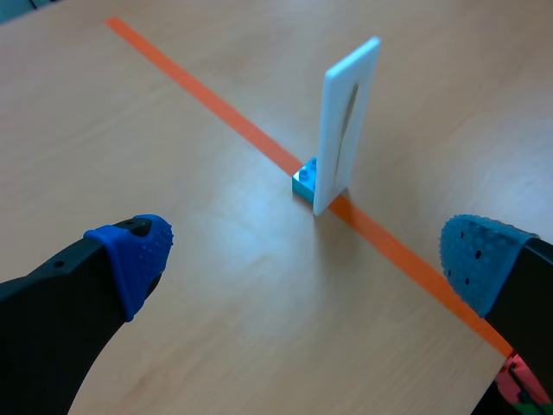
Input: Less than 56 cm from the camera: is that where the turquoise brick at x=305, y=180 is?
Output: yes
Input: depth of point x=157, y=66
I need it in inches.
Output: It's 16.1 in away.
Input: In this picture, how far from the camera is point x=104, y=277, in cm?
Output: Maybe 8.4 cm.
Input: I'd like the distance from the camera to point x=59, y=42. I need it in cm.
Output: About 43.5 cm from the camera.
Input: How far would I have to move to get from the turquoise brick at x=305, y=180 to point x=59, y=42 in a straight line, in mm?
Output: Just about 387 mm.
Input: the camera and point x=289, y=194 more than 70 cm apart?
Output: no
